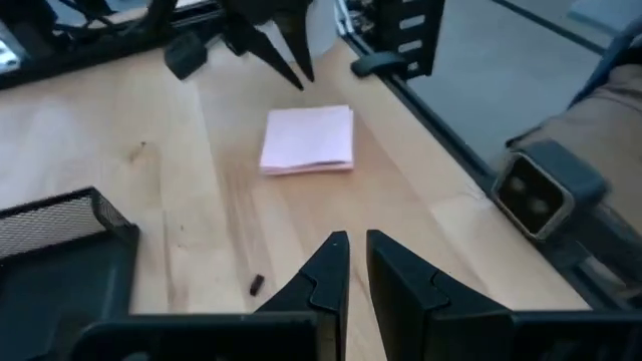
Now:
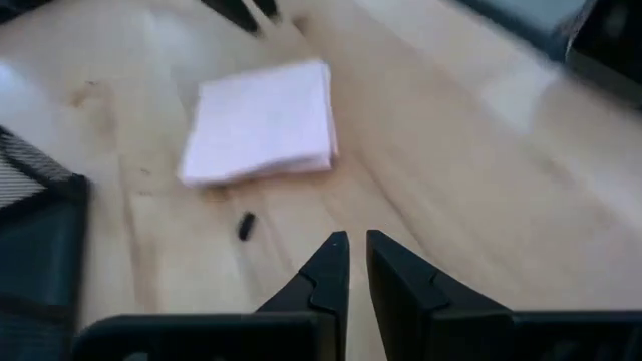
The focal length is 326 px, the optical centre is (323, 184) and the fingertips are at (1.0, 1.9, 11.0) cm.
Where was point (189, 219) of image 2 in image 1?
[213, 272]
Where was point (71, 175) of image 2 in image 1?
[127, 224]
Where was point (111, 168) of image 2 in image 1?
[157, 221]
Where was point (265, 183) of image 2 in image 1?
[273, 252]
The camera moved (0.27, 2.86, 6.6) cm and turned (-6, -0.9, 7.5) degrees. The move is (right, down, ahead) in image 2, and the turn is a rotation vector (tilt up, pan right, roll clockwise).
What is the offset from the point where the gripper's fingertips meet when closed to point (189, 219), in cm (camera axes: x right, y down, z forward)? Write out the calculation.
Match in image 1: (213, 272)
Lens distortion: small
Without the rotation = (213, 272) rotated by (6, 0.9, -7.5) degrees = (231, 249)
Shift in x = 231 - 189 = 42 px
Pixels from centre = 231 - 323 = -92 px
Depth = (focal length * move right - pixels from centre * move ahead) / shift = (326 * 0.27 - (-92) * 6.6) / 42 = (88.02 - (-607.2)) / 42 = 695.22 / 42 = 16.6 cm
Right of the camera = (x - centre x) * depth / focal length = (189 - 323) * 16.6 / 326 = -6.8 cm
Down from the camera = (y - centre y) * depth / focal length = (219 - 184) * 16.6 / 326 = 1.8 cm
From the fingertips = (right, down, depth) - fingertips = (-6.8, 1.8, 16.6) - (1.0, 1.9, 11.0) = (-7.8, -0.1, 5.6) cm
Between the fingers? no
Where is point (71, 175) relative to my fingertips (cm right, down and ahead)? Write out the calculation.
Match in image 1: (127, 224)
Lens distortion: small
Without the rotation = (127, 224) rotated by (6, 0.9, -7.5) degrees = (141, 214)
Shift in x = 141 - 71 = 70 px
Pixels from centre = 141 - 323 = -182 px
Depth = (focal length * move right - pixels from centre * move ahead) / shift = (326 * 0.27 - (-182) * 6.6) / 70 = (88.02 - (-1201.2)) / 70 = 1289.22 / 70 = 18.4 cm
Right of the camera: about -14.4 cm
Down from the camera: about -0.5 cm
From the fingertips = (right, down, depth) - fingertips = (-14.4, -0.5, 18.4) - (1.0, 1.9, 11.0) = (-15.4, -2.4, 7.4) cm
Between the fingers? no
